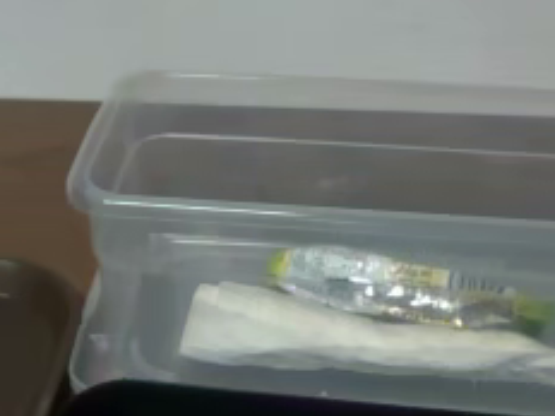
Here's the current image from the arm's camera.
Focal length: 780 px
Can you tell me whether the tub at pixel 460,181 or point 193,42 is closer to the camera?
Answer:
That would be the tub at pixel 460,181.
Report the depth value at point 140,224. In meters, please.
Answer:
Around 0.286 m.
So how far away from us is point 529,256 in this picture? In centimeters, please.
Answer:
About 33.3 cm from the camera.
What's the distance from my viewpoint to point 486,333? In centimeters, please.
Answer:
34.7 cm from the camera.
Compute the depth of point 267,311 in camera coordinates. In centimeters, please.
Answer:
I'd say 34.5 cm.
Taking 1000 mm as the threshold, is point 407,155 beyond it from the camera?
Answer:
No.
